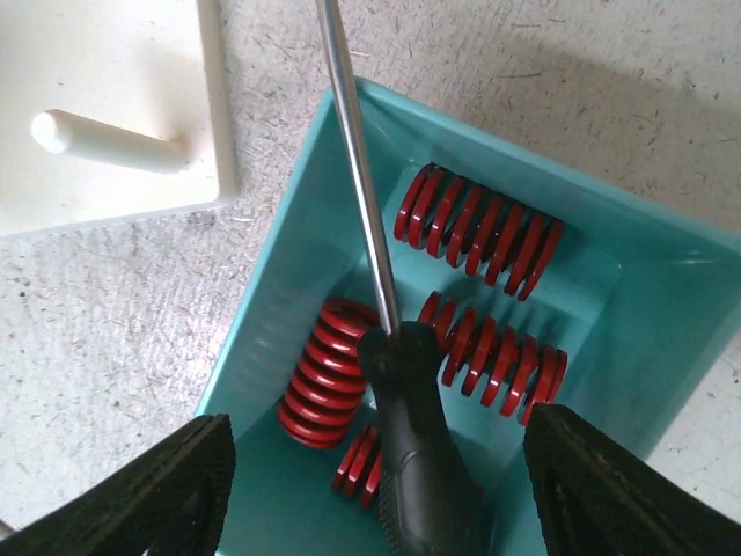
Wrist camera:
* **fingertip offset to the white peg stand @ column 130, row 70 (centimeters):** left by 11, up by 6, forward by 15
* **Image vertical correction to aim the jaws at the shiny metal shaft @ column 336, row 43:** up
* **left/right shift for the large red spring @ column 494, row 358 (centimeters):** right by 4
* **distance, fingertips to the teal bin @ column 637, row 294 (centimeters):** 10
